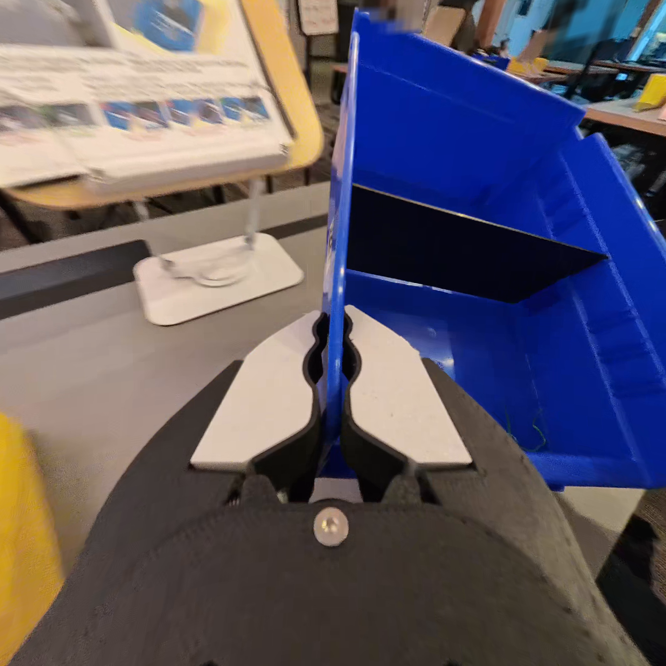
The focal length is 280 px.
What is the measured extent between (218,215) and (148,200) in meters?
1.58

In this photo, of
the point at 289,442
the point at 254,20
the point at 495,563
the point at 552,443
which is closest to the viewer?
the point at 495,563

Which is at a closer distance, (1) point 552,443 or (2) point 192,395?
(1) point 552,443

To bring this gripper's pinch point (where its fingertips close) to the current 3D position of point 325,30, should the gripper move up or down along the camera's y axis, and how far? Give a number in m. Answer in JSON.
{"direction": "up", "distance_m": 1.398}

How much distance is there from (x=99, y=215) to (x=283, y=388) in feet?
8.06

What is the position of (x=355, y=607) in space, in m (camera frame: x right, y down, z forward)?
(0.003, 0.040, 0.040)

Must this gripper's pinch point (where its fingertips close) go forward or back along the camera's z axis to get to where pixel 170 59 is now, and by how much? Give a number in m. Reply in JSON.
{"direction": "forward", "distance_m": 0.151}

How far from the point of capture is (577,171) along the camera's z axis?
0.23 meters

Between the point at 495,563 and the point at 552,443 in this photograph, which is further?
the point at 552,443

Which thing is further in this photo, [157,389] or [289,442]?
[157,389]

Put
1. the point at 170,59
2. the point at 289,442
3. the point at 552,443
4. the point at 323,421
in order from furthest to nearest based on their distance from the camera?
the point at 170,59 → the point at 552,443 → the point at 323,421 → the point at 289,442

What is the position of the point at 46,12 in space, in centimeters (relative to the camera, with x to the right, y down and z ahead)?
(-25.6, -28.6, 24.9)

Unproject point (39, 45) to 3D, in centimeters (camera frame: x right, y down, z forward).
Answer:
(-26.0, -25.4, 24.7)

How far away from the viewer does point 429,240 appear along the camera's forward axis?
194 millimetres

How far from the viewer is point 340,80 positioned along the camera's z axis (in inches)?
98.48

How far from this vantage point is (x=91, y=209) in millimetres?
1870

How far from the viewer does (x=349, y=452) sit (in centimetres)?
7.5

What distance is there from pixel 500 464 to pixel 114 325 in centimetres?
44.5

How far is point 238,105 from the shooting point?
32.4 centimetres

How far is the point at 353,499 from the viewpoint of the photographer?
0.25m

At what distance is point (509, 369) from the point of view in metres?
0.23

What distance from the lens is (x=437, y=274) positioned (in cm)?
22.6

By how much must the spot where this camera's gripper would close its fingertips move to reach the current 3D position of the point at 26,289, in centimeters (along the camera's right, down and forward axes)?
(-43.7, -5.2, 25.6)

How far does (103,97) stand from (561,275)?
0.44 metres

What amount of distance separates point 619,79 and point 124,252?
620.7cm

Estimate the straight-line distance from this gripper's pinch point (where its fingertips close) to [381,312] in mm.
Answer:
86

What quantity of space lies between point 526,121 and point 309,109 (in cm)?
26.2
